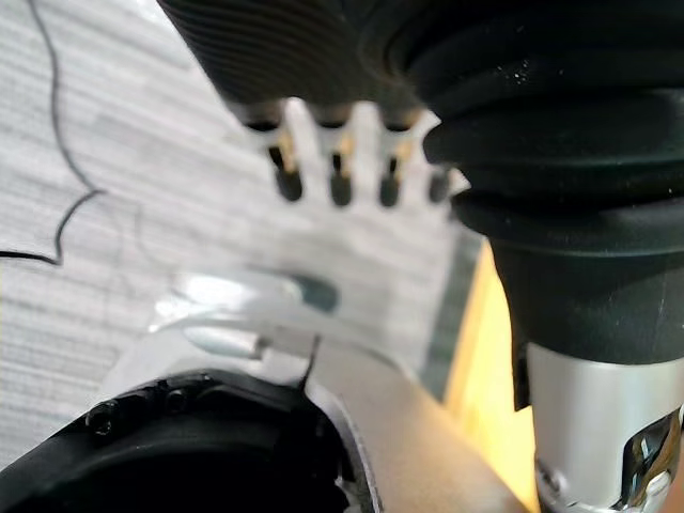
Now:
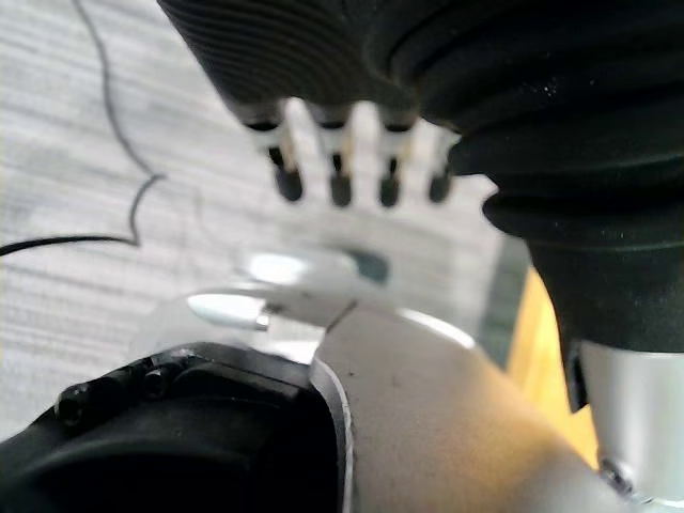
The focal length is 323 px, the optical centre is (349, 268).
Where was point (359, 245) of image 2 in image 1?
[306, 270]
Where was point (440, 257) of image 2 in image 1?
[388, 287]
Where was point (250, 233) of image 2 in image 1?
[194, 253]
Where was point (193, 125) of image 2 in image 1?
[143, 141]
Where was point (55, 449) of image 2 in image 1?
on the gripper
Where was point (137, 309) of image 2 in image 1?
[58, 328]
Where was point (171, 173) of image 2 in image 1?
[112, 188]
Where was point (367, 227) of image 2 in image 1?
[317, 253]
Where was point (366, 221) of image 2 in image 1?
[316, 248]
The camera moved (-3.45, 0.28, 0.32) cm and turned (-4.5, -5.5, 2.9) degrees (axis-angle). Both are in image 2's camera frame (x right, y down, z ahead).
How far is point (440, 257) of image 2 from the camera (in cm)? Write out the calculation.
Match in image 1: (388, 287)
Lens distortion: small
With the camera's turn undone = (388, 287) rotated by (4.5, 5.5, -2.9) degrees = (420, 259)
Parallax in x = 420 - 440 = -20 px
Pixels from centre = 420 - 349 = 71 px
Depth = (focal length * move right - pixels from centre * move ahead) / parallax = (323 * (-3.45) - 71 * 0.32) / (-20) = (-1114.35 - 22.72) / (-20) = -1137.07 / (-20) = 56.9 cm
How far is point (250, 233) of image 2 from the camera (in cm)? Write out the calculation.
Match in image 1: (194, 253)
Lens distortion: small
With the camera's turn undone = (194, 253) rotated by (4.5, 5.5, -2.9) degrees = (229, 235)
Parallax in x = 229 - 250 = -21 px
Pixels from centre = 229 - 349 = -120 px
Depth = (focal length * move right - pixels from centre * move ahead) / parallax = (323 * (-3.45) - (-120) * 0.32) / (-21) = (-1114.35 - (-38.4)) / (-21) = -1075.95 / (-21) = 51.2 cm
